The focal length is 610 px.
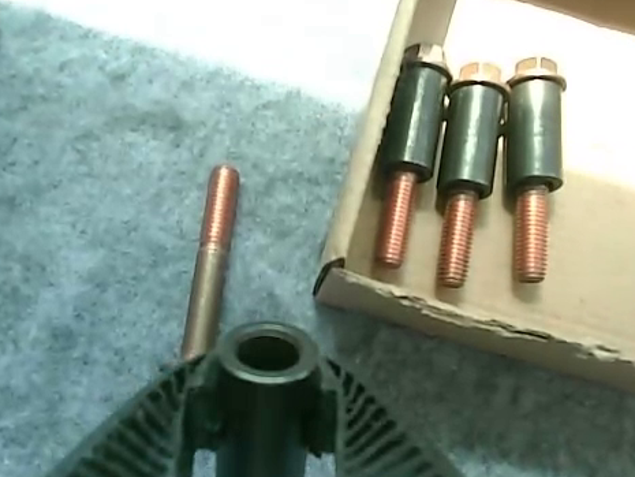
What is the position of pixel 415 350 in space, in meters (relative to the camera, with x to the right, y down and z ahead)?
(0.031, 0.036, 0.196)

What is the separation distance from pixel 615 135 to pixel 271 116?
0.123 m

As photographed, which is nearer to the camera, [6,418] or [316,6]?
[6,418]

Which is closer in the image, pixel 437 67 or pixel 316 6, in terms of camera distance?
pixel 437 67

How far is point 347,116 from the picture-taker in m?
0.217

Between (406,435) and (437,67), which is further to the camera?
(437,67)

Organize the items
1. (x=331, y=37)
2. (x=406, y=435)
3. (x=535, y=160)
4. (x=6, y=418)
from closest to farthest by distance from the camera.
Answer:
(x=406, y=435)
(x=6, y=418)
(x=535, y=160)
(x=331, y=37)

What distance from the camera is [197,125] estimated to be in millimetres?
210

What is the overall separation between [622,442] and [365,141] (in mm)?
127

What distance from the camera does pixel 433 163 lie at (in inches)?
7.93

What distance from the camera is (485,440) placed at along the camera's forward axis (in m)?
0.190

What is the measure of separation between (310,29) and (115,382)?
139 mm

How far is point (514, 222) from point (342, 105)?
0.072 m

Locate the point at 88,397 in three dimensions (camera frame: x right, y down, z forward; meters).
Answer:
(-0.068, 0.047, 0.180)

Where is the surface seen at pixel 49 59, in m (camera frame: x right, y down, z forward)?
(-0.092, -0.061, 0.210)

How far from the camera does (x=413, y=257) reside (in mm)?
205

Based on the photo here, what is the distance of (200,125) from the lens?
21.0cm

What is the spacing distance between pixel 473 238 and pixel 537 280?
0.024 meters

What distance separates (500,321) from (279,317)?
70mm

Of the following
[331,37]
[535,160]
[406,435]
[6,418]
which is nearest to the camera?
[406,435]

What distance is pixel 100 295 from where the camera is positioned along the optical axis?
0.621 feet

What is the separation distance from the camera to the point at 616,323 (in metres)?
0.205

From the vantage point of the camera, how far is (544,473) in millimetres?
189
